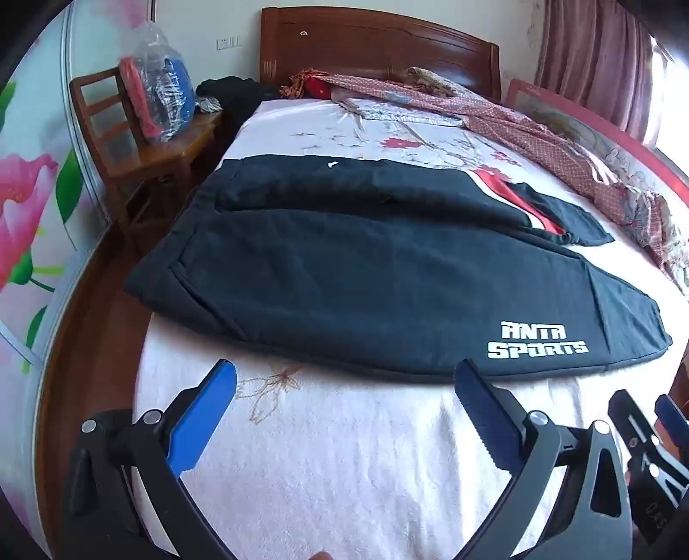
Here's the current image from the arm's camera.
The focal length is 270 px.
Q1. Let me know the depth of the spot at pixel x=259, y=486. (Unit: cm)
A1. 13.0cm

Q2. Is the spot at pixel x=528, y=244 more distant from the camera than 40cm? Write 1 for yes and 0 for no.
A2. 0

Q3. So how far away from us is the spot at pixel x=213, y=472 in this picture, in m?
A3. 0.132m

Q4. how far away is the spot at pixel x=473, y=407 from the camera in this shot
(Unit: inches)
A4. 3.5in

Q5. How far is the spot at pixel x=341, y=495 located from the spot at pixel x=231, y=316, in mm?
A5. 141mm

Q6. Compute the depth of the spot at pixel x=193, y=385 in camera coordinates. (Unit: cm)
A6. 16.7cm

